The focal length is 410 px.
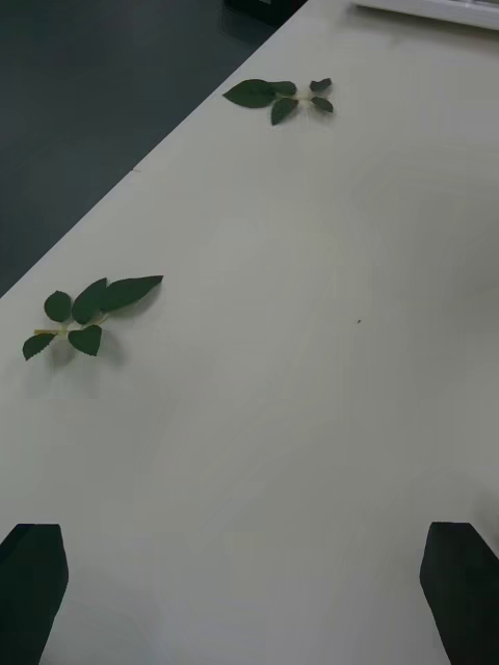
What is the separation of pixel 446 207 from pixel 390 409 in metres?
0.271

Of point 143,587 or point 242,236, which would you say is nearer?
point 143,587

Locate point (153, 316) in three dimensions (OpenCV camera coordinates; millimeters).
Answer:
(-98, -17, 428)

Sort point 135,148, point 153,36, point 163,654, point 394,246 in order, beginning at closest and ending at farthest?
point 163,654 < point 394,246 < point 135,148 < point 153,36

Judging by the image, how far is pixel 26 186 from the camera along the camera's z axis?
5.002 feet

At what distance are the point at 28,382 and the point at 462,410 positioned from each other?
0.416m

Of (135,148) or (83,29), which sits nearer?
(135,148)

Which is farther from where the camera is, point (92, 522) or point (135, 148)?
point (135, 148)

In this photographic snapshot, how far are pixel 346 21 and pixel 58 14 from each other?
210.4 cm

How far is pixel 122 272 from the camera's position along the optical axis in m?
0.453

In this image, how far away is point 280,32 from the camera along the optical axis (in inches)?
25.95

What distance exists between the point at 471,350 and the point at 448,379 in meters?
0.043

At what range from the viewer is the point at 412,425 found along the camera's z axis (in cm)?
37.3

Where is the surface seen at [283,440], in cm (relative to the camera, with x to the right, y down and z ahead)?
(3.3, 9.7, 36.9)

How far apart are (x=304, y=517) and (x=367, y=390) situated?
0.428ft

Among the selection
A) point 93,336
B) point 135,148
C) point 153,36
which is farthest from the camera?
point 153,36

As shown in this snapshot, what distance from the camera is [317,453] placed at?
1.193 feet

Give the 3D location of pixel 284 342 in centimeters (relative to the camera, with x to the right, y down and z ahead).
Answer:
(3.8, 1.0, 41.3)

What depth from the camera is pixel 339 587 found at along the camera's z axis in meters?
0.317

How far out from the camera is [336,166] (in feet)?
1.709

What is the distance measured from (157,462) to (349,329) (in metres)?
0.226

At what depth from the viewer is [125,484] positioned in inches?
13.93

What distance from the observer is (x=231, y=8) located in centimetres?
206.9
